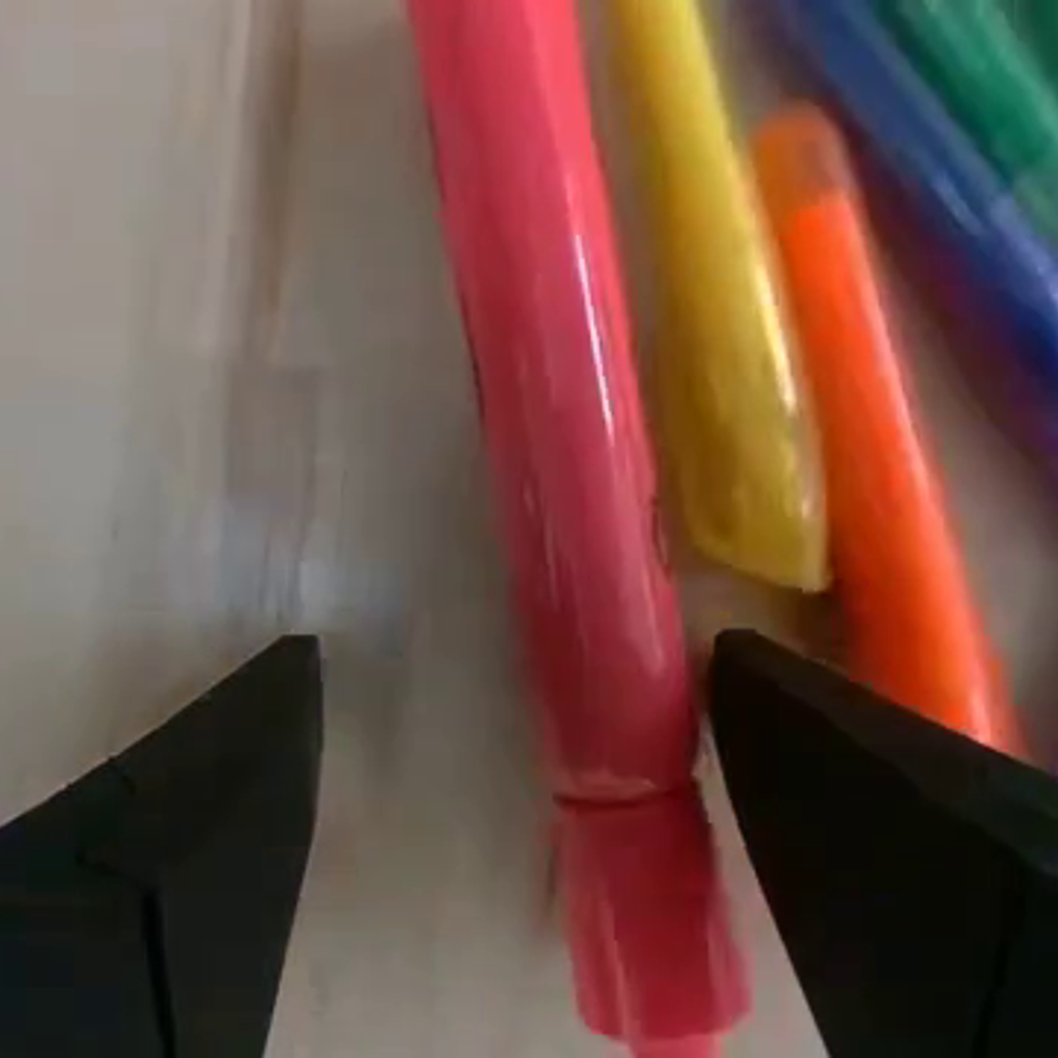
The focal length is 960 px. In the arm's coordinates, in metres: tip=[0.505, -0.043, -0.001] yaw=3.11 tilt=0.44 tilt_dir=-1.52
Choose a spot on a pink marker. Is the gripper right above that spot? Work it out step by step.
Pink marker: pixel (571, 559)
Going straight down, the gripper lands at: (535, 683)
Error right in the image ≈ 0.003 m
Error up in the image ≈ 0.014 m
Image right, in the arm's axes = (cos(yaw), sin(yaw)) = (cos(3.11), sin(3.11)) = (-1.000, 0.032)
Image up, in the arm's axes = (-sin(yaw), cos(yaw)) = (-0.032, -1.000)
Move = error right × image right + error up × image up = 0.003 × (-1.000, 0.032) + 0.014 × (-0.032, -1.000) = (-0.003, -0.014) m
Target = tip + move = (0.505, -0.043) + (-0.003, -0.014) = (0.502, -0.057) m
Distance to move = √((-0.003)² + (-0.014)²) = 0.014 m
Lined up (within 0.02 m)? 0.014 < 0.02, so yes
